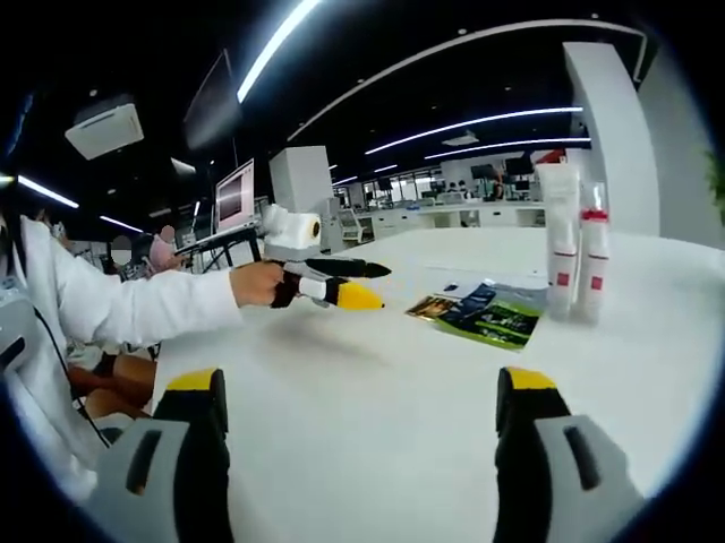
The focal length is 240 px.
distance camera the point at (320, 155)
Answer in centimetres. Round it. 455cm.
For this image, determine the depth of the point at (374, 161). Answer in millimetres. 4968mm.
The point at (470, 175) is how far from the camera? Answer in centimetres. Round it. 454cm.
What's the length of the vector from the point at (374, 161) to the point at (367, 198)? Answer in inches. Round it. 36in.
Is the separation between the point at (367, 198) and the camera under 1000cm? Yes.
